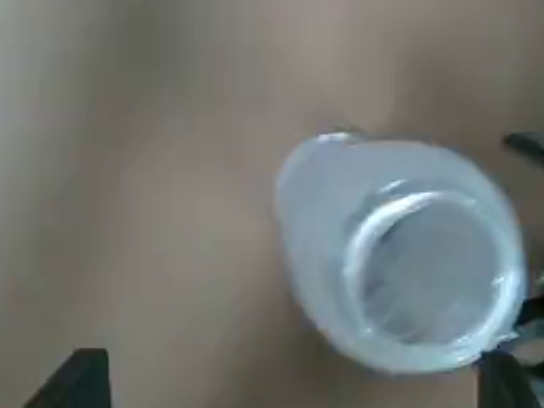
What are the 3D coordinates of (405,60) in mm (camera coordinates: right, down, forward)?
(95, -102, 434)

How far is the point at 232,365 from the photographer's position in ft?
1.49

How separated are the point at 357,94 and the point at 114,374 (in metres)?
0.26

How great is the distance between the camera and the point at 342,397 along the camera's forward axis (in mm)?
460

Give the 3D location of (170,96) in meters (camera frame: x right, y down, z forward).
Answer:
(-0.068, -0.074, 0.431)

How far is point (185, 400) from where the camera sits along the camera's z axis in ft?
1.49

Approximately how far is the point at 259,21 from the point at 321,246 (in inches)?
9.41

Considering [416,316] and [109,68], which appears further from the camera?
[109,68]

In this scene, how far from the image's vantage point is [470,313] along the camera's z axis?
8.51 inches

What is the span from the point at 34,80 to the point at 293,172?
183 mm

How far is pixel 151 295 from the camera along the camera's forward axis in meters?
0.45

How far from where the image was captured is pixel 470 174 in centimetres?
22.4

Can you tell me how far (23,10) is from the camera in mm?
420

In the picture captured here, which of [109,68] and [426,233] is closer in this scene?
[426,233]

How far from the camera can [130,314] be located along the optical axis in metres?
0.45

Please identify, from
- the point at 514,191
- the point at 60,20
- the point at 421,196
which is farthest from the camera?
the point at 514,191

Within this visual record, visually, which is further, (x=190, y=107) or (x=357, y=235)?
(x=190, y=107)

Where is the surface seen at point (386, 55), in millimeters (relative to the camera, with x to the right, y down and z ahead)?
(81, -105, 433)

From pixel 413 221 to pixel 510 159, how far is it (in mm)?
269

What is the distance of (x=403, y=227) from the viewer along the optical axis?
212mm

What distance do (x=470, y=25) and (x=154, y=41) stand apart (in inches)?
8.74

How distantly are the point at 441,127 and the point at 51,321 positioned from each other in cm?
30.1

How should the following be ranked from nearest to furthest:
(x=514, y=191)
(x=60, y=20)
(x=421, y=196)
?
(x=421, y=196) < (x=60, y=20) < (x=514, y=191)
